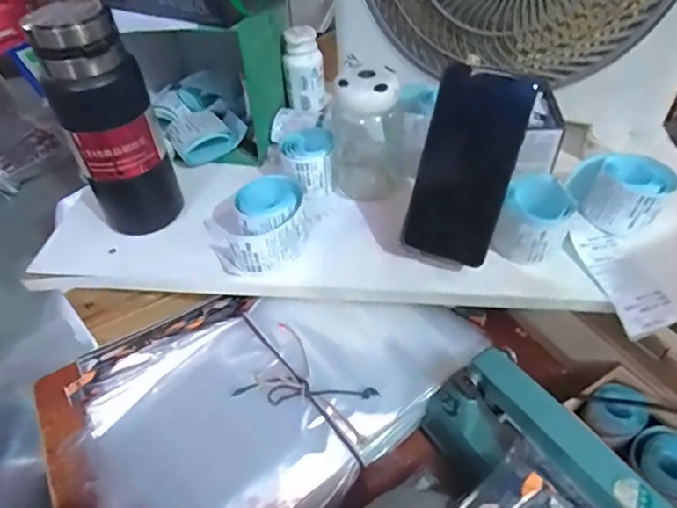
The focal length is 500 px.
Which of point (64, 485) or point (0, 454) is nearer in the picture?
point (64, 485)

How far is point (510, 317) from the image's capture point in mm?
572

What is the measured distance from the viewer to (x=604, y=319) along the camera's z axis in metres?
0.461

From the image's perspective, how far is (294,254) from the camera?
1.596 ft

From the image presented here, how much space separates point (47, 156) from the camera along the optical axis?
169.7 cm

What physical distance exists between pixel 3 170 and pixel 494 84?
1.666 metres

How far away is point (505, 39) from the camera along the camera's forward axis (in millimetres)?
531

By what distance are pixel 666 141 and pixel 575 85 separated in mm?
135

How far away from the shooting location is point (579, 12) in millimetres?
491

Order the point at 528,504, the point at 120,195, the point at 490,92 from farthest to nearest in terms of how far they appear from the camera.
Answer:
the point at 120,195 > the point at 490,92 > the point at 528,504

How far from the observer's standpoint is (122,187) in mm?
594

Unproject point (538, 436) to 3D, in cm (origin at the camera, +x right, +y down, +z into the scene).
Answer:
(15.2, 13.9, 38.0)

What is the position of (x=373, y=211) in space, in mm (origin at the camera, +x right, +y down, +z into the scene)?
(38, -47, 545)

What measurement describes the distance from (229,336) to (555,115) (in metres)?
0.394

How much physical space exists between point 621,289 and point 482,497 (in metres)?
0.223

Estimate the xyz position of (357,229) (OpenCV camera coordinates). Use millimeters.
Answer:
(20, -26, 536)

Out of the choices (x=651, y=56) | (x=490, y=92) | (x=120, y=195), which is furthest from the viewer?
(x=120, y=195)

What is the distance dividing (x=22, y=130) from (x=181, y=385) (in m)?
1.582

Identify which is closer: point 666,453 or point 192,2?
point 666,453

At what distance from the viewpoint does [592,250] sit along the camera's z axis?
1.541ft

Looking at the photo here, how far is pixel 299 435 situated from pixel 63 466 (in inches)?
9.23

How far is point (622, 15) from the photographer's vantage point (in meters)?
0.484

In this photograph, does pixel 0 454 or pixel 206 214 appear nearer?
pixel 206 214
